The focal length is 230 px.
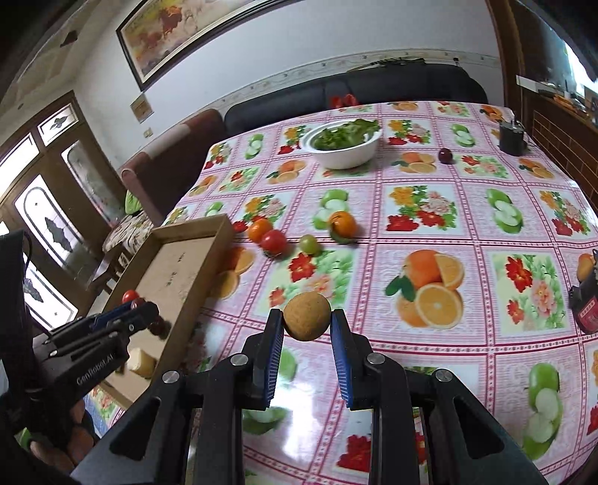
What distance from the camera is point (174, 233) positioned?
376 millimetres

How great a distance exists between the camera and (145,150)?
3.550ft

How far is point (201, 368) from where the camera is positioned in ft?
0.67

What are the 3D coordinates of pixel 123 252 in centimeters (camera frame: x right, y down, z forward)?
(-151.5, -3.5, 148.2)

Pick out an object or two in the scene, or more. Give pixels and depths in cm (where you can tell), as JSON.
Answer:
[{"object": "red tomato", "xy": [274, 241], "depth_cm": 27.1}, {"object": "round tan fruit", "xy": [307, 315], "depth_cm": 11.3}, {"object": "black container", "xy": [511, 139]}, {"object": "green grape", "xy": [308, 243], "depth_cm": 26.2}, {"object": "dark plum", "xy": [446, 156], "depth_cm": 30.1}, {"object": "tray", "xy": [179, 269], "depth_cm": 32.6}]

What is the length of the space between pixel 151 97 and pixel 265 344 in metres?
2.66

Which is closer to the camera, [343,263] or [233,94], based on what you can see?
[343,263]

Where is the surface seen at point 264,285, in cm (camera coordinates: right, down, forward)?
(-4.7, 3.2, 26.0)

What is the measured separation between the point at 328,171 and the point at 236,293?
0.858ft

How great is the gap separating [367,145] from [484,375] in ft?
1.09

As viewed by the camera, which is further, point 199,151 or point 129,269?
point 199,151

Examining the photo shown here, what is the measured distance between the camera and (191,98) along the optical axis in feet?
5.01

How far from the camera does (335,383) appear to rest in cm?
16.5

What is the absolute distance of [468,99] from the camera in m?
0.88

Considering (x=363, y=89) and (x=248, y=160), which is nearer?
(x=248, y=160)

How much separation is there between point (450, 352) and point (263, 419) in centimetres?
16.4

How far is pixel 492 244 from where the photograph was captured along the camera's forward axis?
0.19 metres

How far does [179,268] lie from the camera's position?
0.33 m
